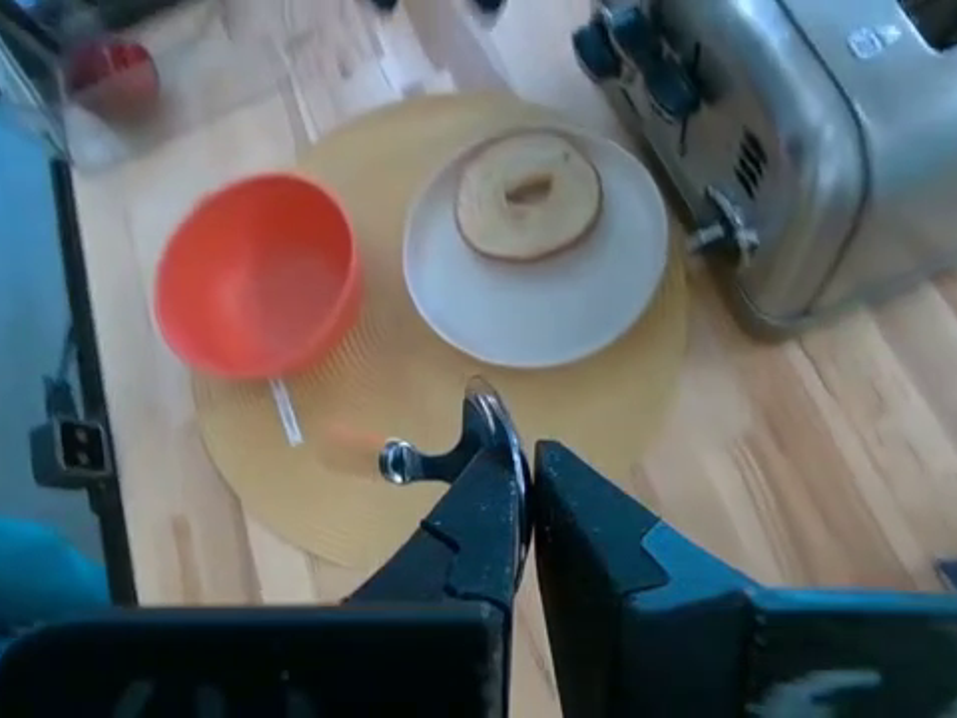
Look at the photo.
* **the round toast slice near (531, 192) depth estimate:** 0.469 metres
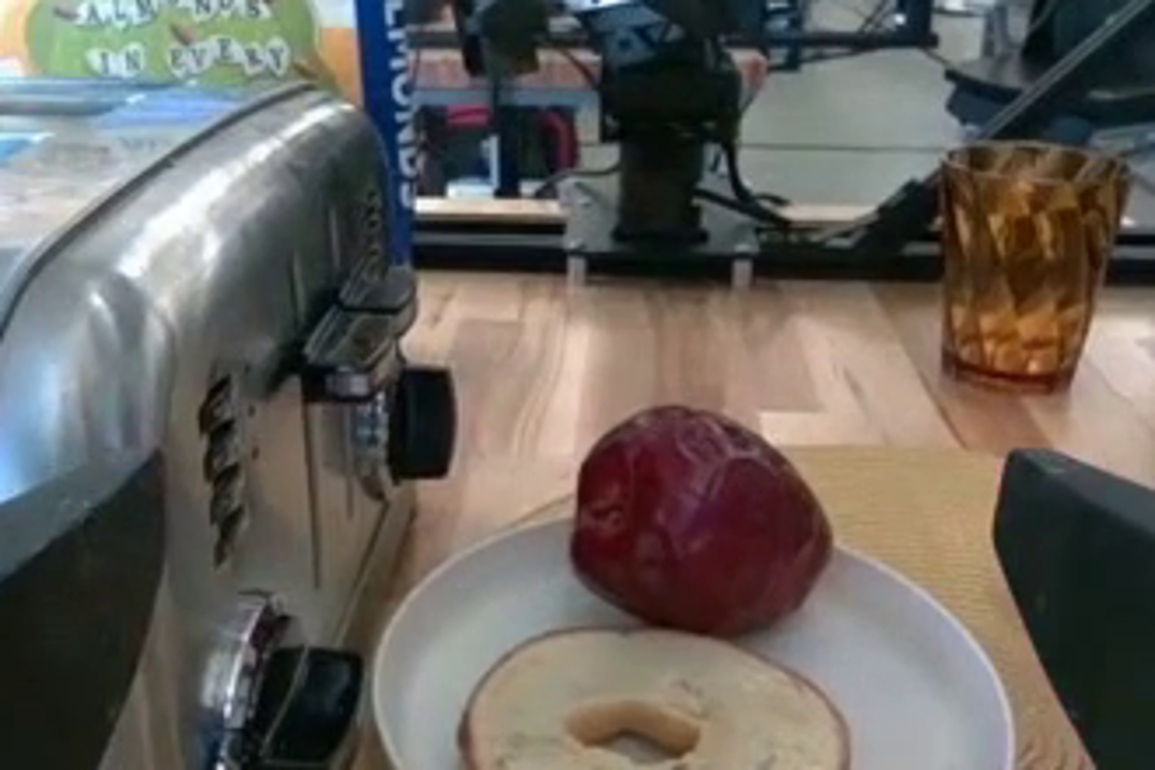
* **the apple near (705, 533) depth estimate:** 0.353 metres
